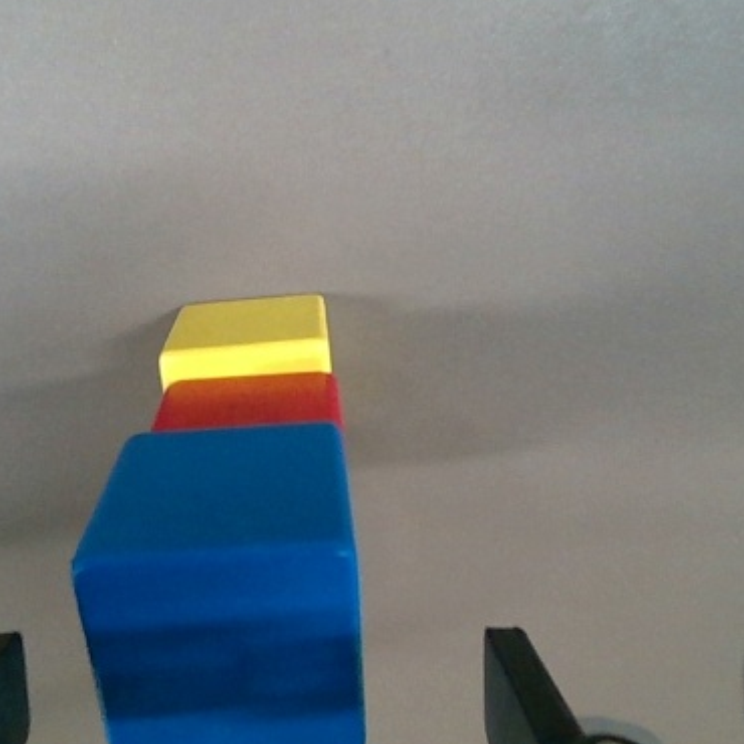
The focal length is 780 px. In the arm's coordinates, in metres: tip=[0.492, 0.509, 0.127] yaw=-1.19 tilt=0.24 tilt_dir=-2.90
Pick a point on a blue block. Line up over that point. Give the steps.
Blue block: pixel (226, 598)
Where the gripper would land: (255, 642)
Error right in the image ≈ -0.003 m
Error up in the image ≈ 0.026 m
Image right, in the arm's axes = (cos(yaw), sin(yaw)) = (cos(-1.19), sin(-1.19)) = (0.372, -0.928)
Image up, in the arm's axes = (-sin(yaw), cos(yaw)) = (0.928, 0.372)
Move = error right · image right + error up · image up = -0.003 · (0.372, -0.928) + 0.026 · (0.928, 0.372) = (0.023, 0.012) m
New position = tip + move = (0.492, 0.509) + (0.023, 0.012) = (0.515, 0.521) m
Length of the move = √(0.023² + 0.012²) = 0.026 m
Lined up before moving (within 0.02 m)? 0.026 ≥ 0.02, so no
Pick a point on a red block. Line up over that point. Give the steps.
Red block: pixel (248, 405)
Where the gripper would land: (255, 642)
Error right in the image ≈ -0.006 m
Error up in the image ≈ 0.028 m
Image right, in the arm's axes = (cos(yaw), sin(yaw)) = (cos(-1.19), sin(-1.19)) = (0.372, -0.928)
Image up, in the arm's axes = (-sin(yaw), cos(yaw)) = (0.928, 0.372)
Move = error right · image right + error up · image up = -0.006 · (0.372, -0.928) + 0.028 · (0.928, 0.372) = (0.024, 0.016) m
New position = tip + move = (0.492, 0.509) + (0.024, 0.016) = (0.516, 0.525) m
Length of the move = √(0.024² + 0.016²) = 0.029 m
Lined up before moving (within 0.02 m)? 0.029 ≥ 0.02, so no
